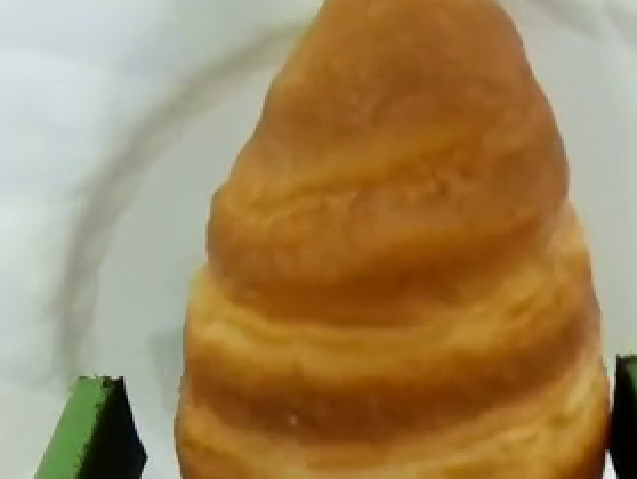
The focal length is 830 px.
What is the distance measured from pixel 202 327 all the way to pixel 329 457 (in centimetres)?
2.6

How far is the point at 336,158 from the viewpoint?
98 millimetres

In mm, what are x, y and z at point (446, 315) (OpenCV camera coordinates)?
(15, 9, 99)

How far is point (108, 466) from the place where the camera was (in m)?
0.124

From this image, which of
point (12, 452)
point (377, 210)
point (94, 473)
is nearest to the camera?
point (377, 210)

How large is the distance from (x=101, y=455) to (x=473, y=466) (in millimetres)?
57

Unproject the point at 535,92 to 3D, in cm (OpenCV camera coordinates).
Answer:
(2.7, -1.8, 10.0)

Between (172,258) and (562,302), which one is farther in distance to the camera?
(172,258)

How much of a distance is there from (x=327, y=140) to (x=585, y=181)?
4.9 cm

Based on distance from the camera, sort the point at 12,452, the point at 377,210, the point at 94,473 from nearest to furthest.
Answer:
the point at 377,210 < the point at 94,473 < the point at 12,452

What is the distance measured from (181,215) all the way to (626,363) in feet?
0.252

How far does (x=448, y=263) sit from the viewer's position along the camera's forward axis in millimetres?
97

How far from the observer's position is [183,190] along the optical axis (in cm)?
12.9

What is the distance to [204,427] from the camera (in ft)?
0.379

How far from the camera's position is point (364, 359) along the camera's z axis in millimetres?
101

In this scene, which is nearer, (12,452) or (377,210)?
(377,210)

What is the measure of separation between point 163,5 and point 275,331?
47 mm

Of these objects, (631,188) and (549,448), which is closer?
(549,448)

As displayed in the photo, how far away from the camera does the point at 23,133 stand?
0.391ft

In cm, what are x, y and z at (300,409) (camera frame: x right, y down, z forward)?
(-0.2, 2.2, 10.5)

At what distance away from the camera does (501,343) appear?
0.328ft

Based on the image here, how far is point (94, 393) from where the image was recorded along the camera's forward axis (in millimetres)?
130

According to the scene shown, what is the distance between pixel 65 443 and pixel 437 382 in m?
0.057
